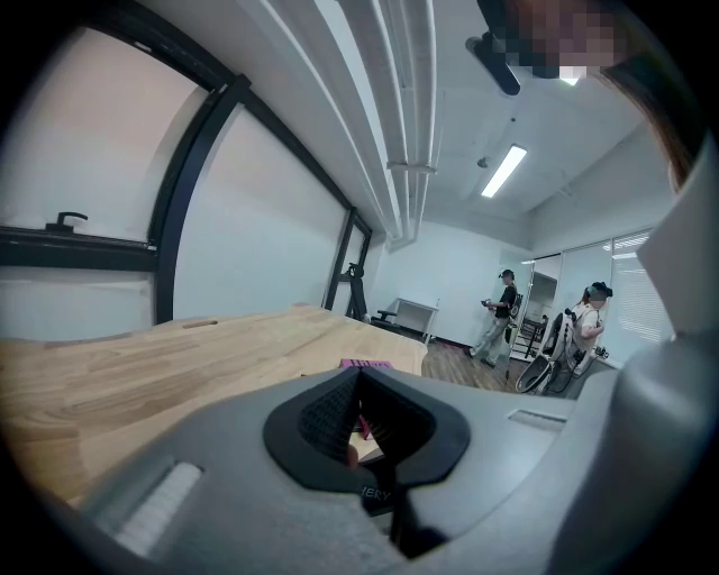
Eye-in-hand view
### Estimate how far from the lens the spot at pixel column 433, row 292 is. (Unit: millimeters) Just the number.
3459

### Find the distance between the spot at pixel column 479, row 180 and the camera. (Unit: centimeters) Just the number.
254.6

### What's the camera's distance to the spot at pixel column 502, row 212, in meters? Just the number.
3.032

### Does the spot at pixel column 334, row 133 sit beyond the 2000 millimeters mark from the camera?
No.

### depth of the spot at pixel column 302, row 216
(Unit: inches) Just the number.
51.7

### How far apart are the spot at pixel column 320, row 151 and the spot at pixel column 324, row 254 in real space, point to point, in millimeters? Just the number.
1024

